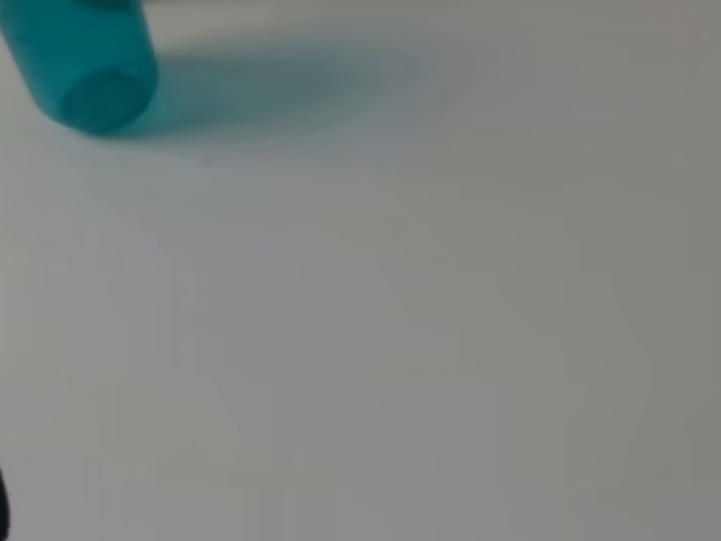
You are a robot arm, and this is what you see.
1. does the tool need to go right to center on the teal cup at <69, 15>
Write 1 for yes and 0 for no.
0
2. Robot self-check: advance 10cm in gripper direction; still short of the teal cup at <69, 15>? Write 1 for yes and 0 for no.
1
